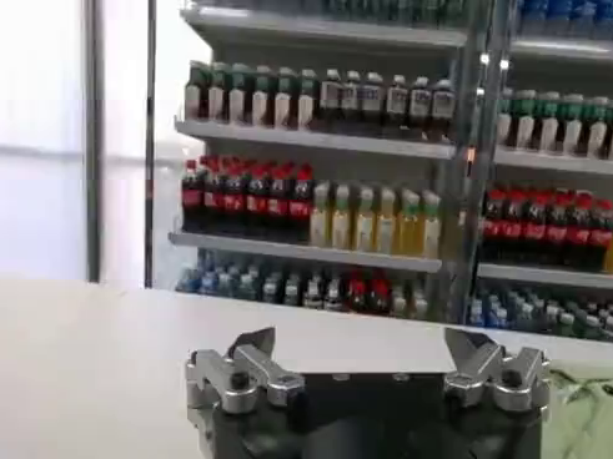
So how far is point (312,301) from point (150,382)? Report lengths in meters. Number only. 0.963
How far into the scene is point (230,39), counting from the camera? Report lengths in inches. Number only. 58.0
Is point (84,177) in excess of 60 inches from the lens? yes
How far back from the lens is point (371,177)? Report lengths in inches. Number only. 62.2
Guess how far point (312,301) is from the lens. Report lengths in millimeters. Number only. 1361
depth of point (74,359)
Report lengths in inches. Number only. 17.8
